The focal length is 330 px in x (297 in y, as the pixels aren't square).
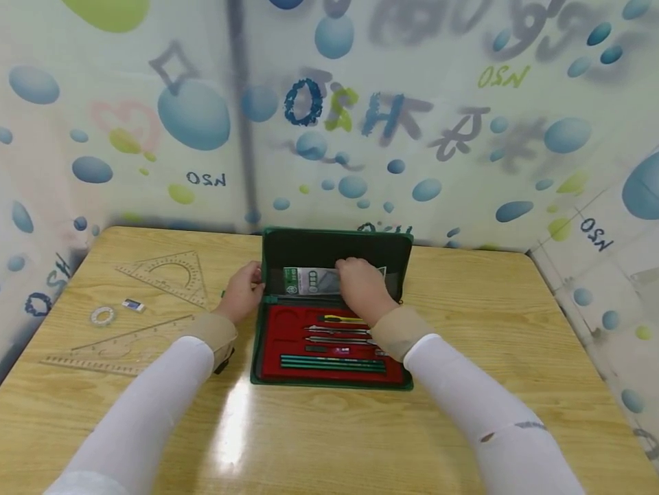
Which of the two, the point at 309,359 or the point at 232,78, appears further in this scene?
the point at 309,359

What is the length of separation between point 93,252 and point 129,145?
272mm

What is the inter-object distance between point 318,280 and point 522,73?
0.494m

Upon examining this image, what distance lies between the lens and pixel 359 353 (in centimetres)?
56.9

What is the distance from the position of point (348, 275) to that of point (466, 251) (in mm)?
404

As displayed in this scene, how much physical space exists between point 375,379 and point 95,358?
18.14 inches

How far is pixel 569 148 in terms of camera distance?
0.585 meters

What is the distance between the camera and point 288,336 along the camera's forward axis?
575 mm

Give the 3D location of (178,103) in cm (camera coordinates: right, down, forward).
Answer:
(-24.4, -25.8, 50.7)

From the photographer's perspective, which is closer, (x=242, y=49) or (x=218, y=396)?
(x=242, y=49)

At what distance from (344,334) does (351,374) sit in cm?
7.8

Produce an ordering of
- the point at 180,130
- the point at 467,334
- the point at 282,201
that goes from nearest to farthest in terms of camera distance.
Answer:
1. the point at 180,130
2. the point at 467,334
3. the point at 282,201

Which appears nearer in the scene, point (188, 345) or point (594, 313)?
point (188, 345)

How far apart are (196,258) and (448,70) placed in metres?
0.587

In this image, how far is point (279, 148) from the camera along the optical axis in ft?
2.007

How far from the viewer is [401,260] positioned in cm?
61.8

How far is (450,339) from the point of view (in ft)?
2.050

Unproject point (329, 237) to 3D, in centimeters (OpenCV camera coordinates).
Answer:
(0.0, -1.9, 57.4)

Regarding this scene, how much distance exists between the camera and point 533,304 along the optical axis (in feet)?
2.346

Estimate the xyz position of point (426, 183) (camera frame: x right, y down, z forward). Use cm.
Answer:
(19.6, -14.4, 67.9)

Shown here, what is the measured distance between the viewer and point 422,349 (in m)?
0.429

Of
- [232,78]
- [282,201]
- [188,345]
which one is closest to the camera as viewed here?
[188,345]

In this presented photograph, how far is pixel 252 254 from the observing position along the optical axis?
2.355 feet
